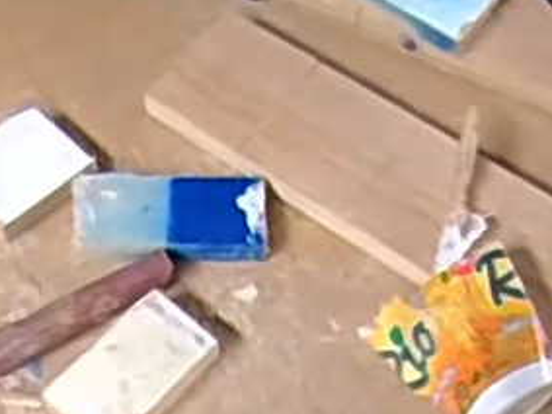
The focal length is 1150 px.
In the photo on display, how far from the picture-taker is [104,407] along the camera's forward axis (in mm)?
481

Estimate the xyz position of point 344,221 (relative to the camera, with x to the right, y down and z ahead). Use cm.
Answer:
(3.1, 0.7, 53.3)

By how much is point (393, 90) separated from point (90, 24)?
0.533 ft

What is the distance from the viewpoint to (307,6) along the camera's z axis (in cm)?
59.4

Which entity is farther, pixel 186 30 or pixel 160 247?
pixel 186 30

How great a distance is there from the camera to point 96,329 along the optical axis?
508mm

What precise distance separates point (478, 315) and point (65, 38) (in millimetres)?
265

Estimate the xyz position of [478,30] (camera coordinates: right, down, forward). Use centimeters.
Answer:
(10.0, -8.7, 57.1)

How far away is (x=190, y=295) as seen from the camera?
1.731 ft

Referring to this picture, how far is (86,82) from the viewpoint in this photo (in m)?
0.59

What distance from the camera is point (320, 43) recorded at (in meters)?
0.60

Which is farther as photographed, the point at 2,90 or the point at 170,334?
the point at 2,90

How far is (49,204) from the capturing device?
0.54 metres

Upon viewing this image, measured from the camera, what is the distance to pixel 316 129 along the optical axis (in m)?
0.56

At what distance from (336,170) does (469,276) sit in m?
0.09

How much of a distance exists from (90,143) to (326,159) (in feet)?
0.39

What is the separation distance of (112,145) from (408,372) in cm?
18.7

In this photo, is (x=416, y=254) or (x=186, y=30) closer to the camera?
(x=416, y=254)

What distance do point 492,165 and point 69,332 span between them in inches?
8.36

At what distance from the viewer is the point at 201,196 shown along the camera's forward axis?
0.54 meters

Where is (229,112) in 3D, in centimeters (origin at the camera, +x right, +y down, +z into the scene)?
(-2.3, -4.6, 55.5)
